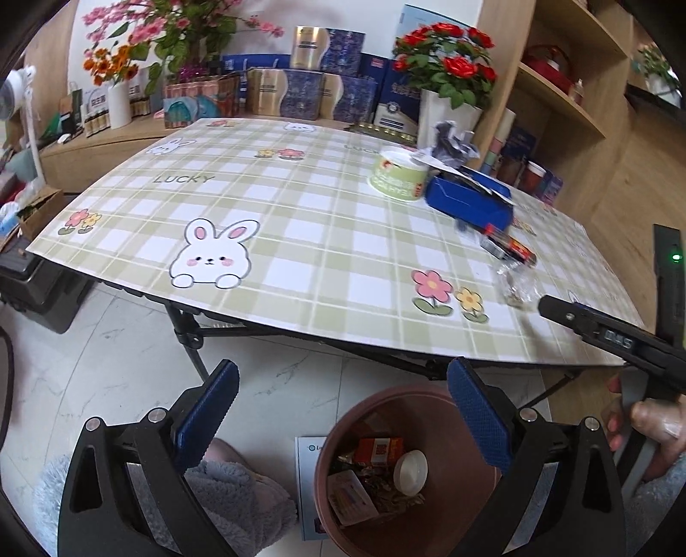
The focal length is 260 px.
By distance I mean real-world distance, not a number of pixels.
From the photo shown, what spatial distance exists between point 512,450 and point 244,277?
7.81 inches

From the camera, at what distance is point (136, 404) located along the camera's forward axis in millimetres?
477

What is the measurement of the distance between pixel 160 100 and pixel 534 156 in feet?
5.333

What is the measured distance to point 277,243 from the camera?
231 millimetres

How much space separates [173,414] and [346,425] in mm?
251

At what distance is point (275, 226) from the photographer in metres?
0.248

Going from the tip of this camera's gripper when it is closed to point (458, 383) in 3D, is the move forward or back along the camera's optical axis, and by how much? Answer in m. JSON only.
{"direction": "back", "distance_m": 0.034}

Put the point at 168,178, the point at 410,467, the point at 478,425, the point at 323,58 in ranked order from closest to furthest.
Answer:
the point at 478,425, the point at 168,178, the point at 410,467, the point at 323,58

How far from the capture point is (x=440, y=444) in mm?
372

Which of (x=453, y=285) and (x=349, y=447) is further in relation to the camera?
(x=349, y=447)

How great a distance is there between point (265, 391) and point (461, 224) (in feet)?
1.858

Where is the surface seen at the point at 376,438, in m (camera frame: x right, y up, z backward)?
(0.068, -0.295, -0.441)

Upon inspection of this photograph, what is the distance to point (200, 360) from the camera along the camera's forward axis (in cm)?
41.2

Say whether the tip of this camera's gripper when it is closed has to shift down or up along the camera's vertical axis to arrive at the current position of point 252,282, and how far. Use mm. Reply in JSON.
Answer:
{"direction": "up", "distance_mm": 37}

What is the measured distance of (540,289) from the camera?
0.893 ft

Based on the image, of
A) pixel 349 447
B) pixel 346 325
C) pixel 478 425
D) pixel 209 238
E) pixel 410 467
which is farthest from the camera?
pixel 349 447

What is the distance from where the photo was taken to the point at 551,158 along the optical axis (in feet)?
2.291

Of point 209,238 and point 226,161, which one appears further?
point 226,161

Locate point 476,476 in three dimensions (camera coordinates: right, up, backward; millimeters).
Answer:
(204, -288, -279)

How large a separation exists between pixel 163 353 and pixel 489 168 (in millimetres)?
1088

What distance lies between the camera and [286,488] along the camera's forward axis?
1.456 feet

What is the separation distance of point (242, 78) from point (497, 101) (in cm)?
79.6

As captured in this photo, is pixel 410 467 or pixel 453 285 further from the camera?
pixel 410 467

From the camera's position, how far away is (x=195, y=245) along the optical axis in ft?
0.690

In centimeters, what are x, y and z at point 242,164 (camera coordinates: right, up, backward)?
(-14.3, 17.5, -33.7)

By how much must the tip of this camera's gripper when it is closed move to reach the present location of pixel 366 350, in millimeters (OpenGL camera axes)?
(19, -13, -58)

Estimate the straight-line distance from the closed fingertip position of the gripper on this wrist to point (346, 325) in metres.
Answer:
0.055
